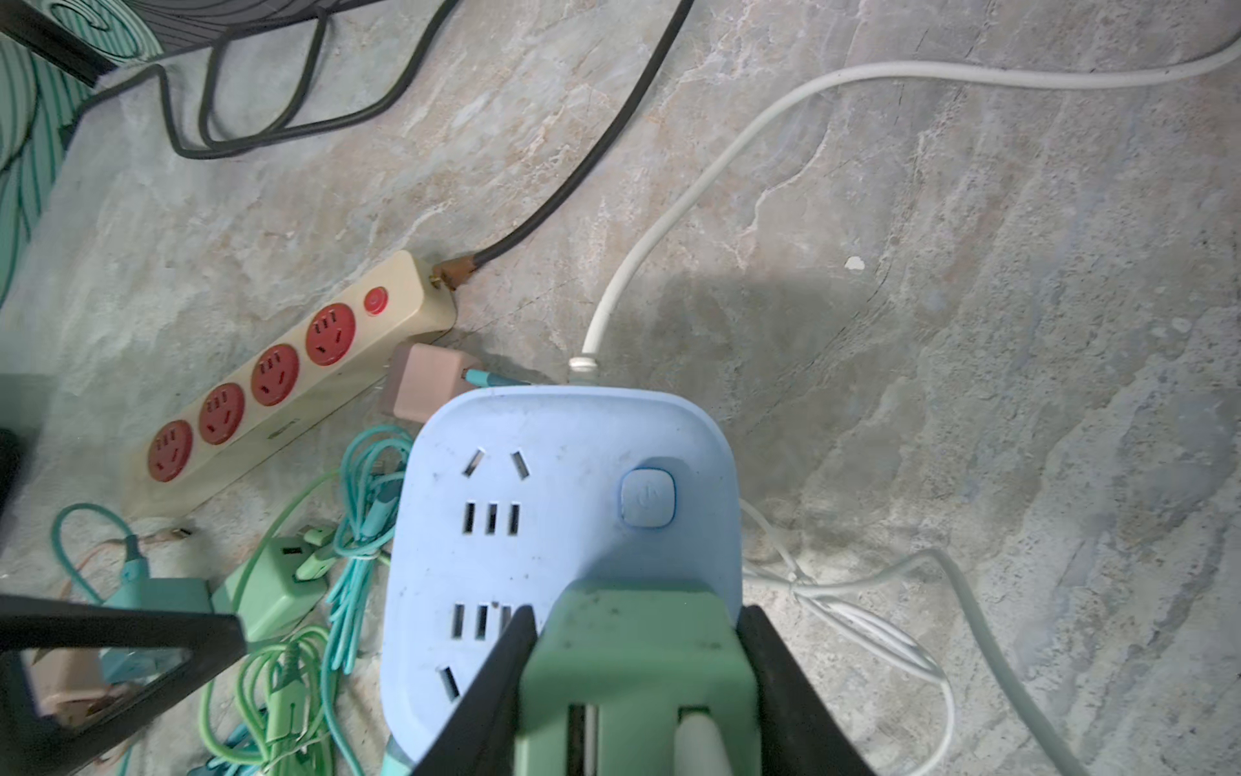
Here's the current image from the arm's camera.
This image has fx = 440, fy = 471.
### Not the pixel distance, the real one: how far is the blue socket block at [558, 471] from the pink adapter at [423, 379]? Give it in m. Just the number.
0.157

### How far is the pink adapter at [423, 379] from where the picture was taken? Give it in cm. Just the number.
24.2

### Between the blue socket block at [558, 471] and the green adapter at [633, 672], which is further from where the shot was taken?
blue socket block

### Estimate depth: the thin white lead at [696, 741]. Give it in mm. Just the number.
65

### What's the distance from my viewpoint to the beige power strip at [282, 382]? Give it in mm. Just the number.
263

